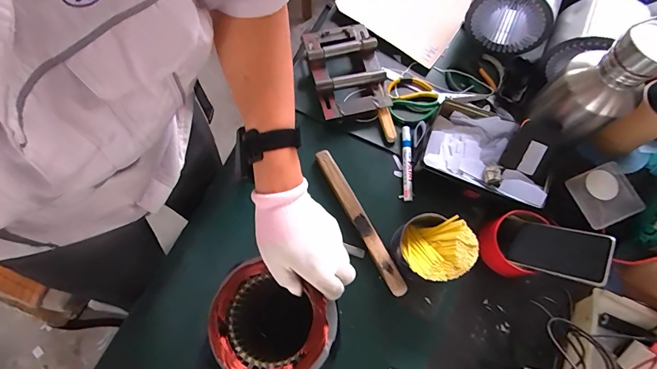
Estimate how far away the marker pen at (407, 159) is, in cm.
66.2
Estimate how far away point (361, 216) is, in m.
0.617
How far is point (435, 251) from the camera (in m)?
0.523
